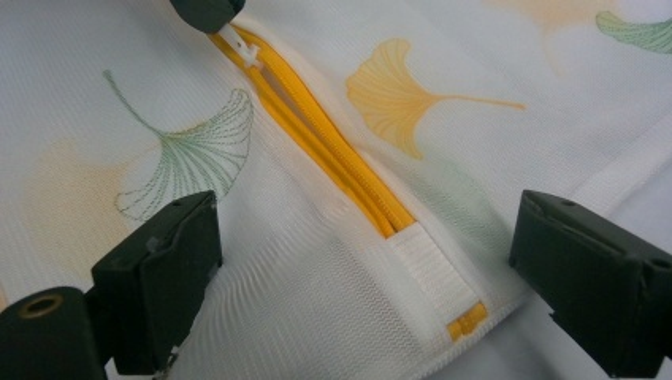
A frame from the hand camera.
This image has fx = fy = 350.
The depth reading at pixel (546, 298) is 7.3 centimetres.
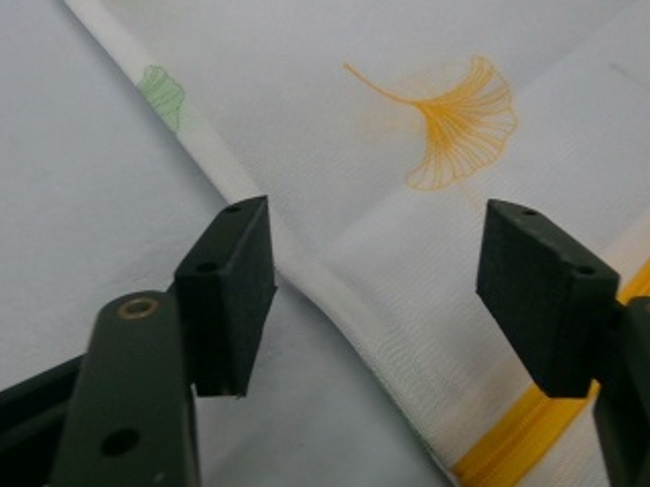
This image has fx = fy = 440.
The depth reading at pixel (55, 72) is 15.8 centimetres.
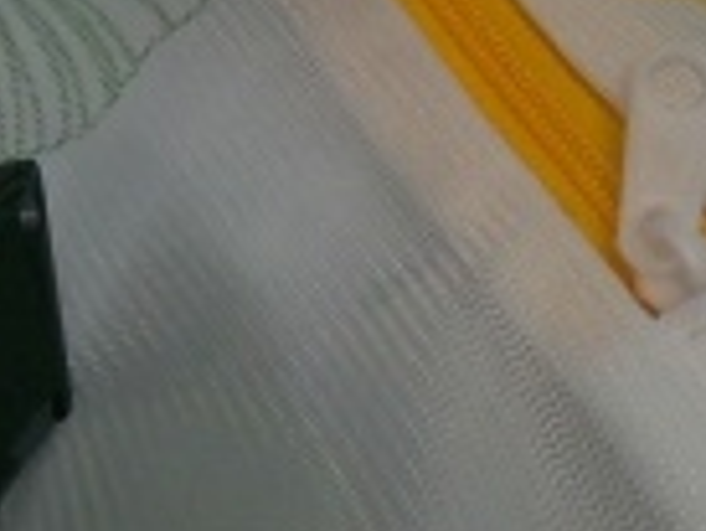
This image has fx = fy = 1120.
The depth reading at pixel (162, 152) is 10.7 centimetres.
